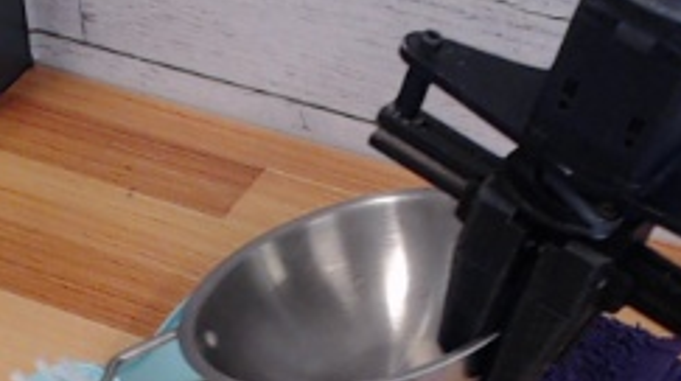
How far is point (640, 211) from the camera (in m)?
0.36
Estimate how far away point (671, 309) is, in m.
0.38
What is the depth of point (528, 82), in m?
0.38
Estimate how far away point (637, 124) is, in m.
0.35
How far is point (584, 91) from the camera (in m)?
0.36
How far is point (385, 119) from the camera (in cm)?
39.6
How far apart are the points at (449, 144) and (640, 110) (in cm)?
5.4
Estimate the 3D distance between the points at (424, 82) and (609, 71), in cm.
5.2
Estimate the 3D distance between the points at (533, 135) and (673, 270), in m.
0.04
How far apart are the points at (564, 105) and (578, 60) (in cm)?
1.1
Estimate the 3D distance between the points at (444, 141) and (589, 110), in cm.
4.4
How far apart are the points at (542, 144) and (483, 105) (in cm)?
1.7
